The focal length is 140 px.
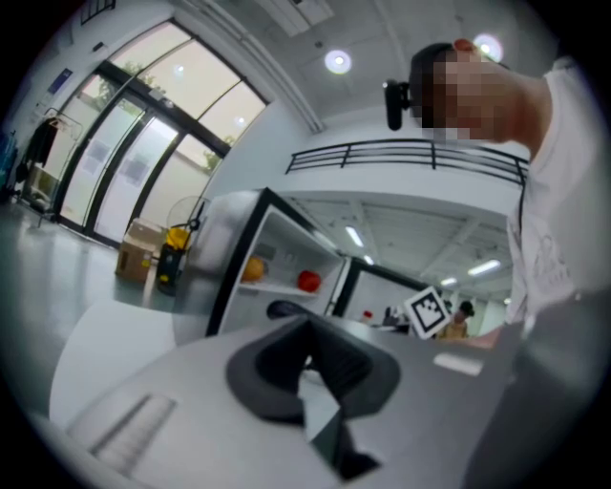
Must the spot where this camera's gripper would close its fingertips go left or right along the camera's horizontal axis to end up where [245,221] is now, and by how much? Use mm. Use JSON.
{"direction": "left", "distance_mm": 103}

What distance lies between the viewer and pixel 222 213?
0.30 m

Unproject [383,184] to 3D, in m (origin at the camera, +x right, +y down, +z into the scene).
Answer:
(1.078, -0.817, 1.787)

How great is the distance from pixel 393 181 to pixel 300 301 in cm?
201.2

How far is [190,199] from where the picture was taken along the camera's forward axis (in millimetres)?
1985

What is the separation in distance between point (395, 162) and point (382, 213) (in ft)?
3.29

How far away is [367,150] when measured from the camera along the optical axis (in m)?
2.30

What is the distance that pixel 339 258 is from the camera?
0.50 m

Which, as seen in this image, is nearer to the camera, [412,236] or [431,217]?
[431,217]

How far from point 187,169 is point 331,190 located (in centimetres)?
270.7

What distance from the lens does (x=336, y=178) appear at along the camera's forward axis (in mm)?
2280

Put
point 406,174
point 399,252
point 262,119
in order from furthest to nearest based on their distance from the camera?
1. point 399,252
2. point 262,119
3. point 406,174

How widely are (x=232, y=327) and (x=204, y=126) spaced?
3477 mm

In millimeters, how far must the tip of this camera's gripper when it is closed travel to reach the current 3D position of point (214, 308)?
179

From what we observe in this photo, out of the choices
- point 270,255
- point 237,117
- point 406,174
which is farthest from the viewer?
point 237,117

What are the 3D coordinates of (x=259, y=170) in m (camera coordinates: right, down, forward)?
(-1.043, -1.625, 2.926)

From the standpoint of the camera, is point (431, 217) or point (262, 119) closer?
point (431, 217)

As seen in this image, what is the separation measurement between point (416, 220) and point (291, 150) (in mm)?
3375

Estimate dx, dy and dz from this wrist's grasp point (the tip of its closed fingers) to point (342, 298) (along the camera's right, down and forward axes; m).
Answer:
(0.117, 0.138, 0.361)

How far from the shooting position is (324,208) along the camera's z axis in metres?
3.48

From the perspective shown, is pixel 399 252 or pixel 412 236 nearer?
pixel 412 236

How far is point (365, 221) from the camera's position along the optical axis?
2.99 meters

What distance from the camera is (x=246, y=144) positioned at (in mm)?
2583

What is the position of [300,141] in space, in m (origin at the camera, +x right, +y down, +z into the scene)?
(-0.161, -2.850, 3.548)

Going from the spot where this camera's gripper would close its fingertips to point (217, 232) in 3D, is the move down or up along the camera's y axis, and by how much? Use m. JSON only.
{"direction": "up", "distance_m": 0.076}

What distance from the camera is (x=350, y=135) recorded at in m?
2.77

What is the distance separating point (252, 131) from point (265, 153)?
58.1 centimetres
